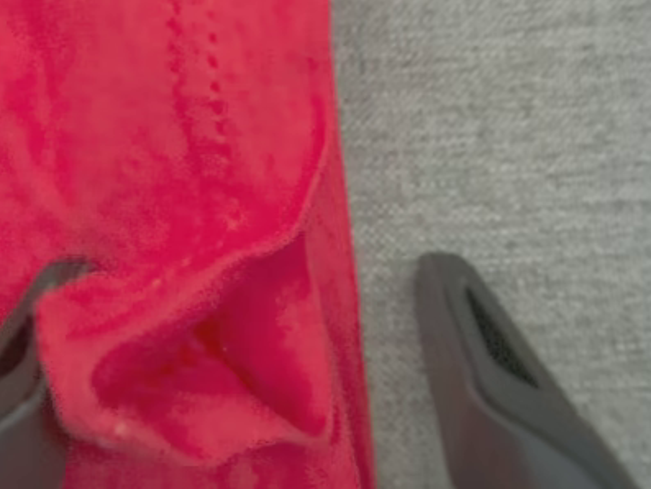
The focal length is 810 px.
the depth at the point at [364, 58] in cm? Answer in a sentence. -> It's about 10.7 cm away.
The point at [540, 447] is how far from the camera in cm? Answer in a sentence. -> The depth is 8.0 cm.
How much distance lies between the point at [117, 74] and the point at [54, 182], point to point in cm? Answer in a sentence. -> I'd say 1.6 cm.
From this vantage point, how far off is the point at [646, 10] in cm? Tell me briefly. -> Looks like 11.1 cm.
